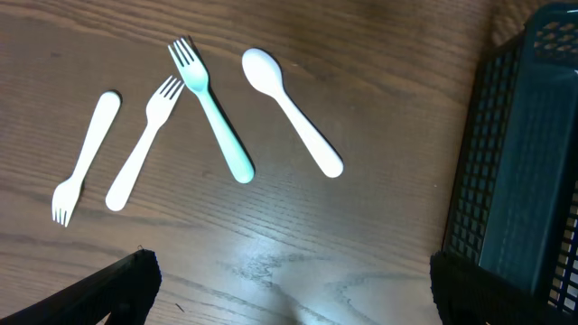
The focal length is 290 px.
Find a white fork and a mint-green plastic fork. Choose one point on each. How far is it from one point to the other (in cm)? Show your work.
White fork: at (163, 99), depth: about 30.9 cm
Mint-green plastic fork: at (190, 64), depth: about 30.5 cm
Difference across the image: about 4.6 cm
Depth difference = 30.9 - 30.5 = 0.4 cm
Total distance = sqrt(difference across the image^2 + depth difference^2) = sqrt(4.6^2 + 0.4^2) = 4.6 cm
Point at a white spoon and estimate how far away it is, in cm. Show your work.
Position in the image: (262, 69)
Edge pixels: (248, 50), (333, 177)
Apparent size = sqrt((333 - 248)^2 + (177 - 50)^2) = 153 px
True size: about 16.0 cm
Depth = focal length * true size / apparent size = 290 * 16.0 / 153 = 30.3 cm
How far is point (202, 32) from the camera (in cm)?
30.6
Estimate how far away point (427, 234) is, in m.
0.312
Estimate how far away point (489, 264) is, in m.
0.230
